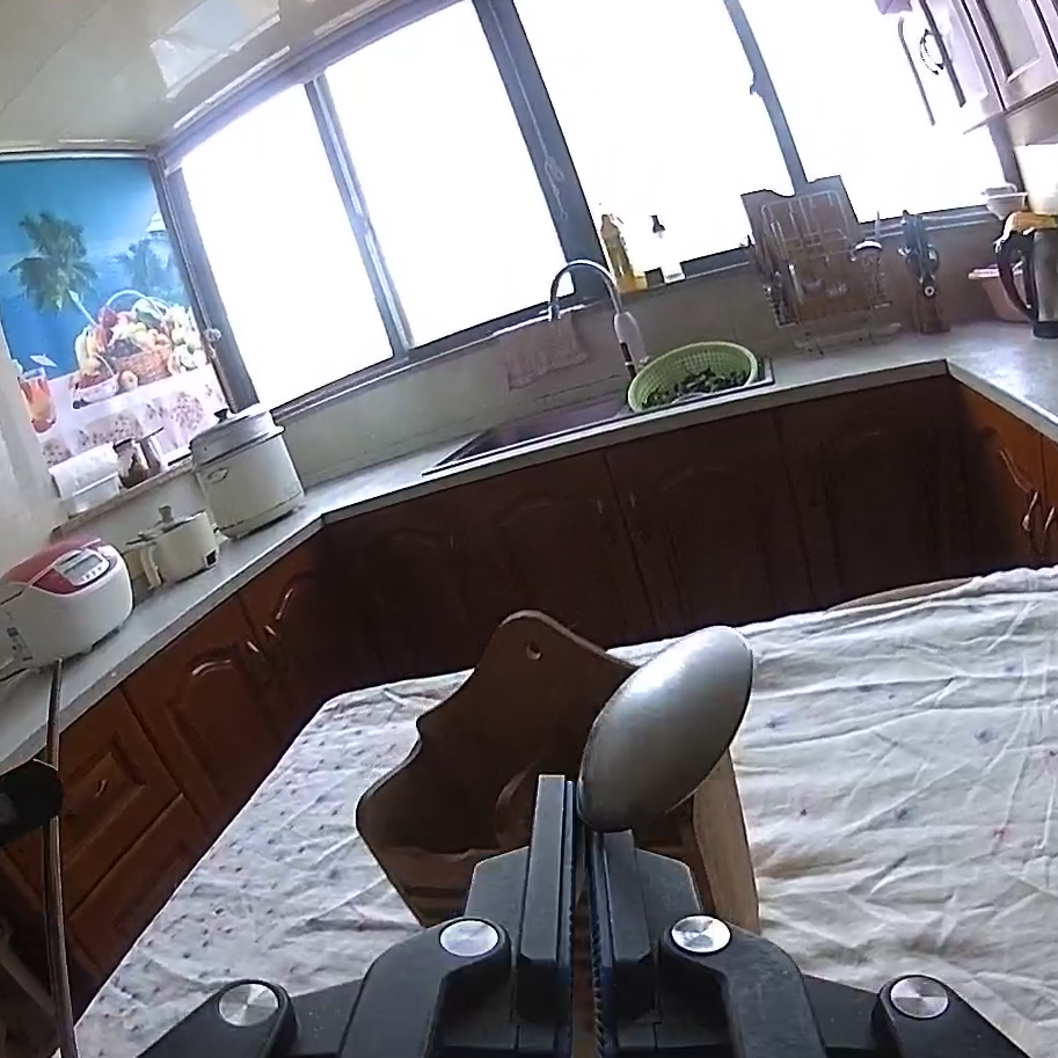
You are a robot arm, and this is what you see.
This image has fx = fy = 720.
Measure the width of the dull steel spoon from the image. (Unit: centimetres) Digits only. 1.9
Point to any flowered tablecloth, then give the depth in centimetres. <1019, 812>, 31.8 centimeters
